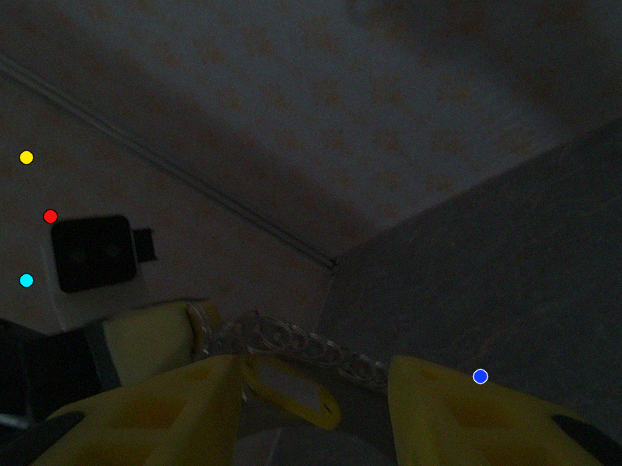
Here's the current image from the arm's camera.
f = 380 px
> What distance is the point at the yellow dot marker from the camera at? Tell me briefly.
Roughly 75.4 cm from the viewpoint.
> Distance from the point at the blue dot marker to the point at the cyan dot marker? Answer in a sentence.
My estimate is 77.1 cm.
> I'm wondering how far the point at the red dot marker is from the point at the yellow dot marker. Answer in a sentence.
It comes to 13.0 cm.
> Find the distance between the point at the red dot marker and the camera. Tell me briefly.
Roughly 74.4 cm from the viewpoint.
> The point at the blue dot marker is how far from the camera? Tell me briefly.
42.6 cm.
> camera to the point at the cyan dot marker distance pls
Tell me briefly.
Estimated at 69.4 cm.
